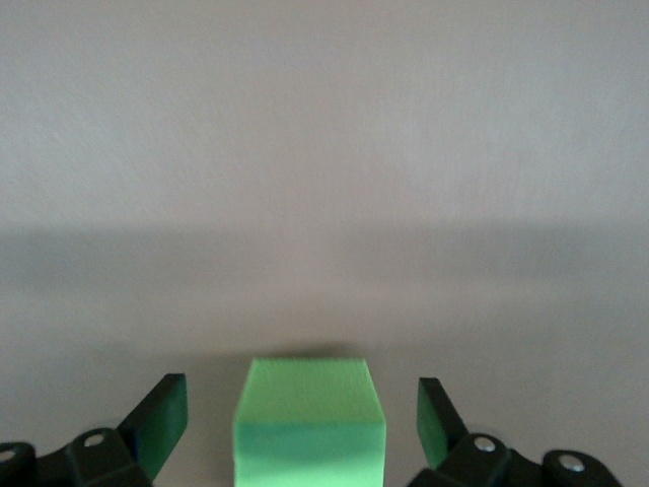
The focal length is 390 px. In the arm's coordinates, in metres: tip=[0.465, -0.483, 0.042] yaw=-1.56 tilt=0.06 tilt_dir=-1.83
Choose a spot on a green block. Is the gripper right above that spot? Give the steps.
Green block: pixel (309, 417)
Going straight down, the gripper lands at: (303, 396)
Offset right in the image ≈ 0.003 m
Offset up in the image ≈ 0.000 m
Image right, in the arm's axes = (cos(yaw), sin(yaw)) = (cos(-1.56), sin(-1.56)) = (0.011, -1.000)
Image up, in the arm's axes = (-sin(yaw), cos(yaw)) = (1.000, 0.011)
Move = offset right × image right + offset up × image up = 0.003 × (0.011, -1.000) + 0.000 × (1.000, 0.011) = (0.000, -0.003) m
New position = tip + move = (0.465, -0.483) + (0.000, -0.003) = (0.465, -0.486) m
Distance to move = √(0.000² + (-0.003)²) = 0.003 m
Lined up (within 0.02 m)? 0.003 < 0.02, so yes
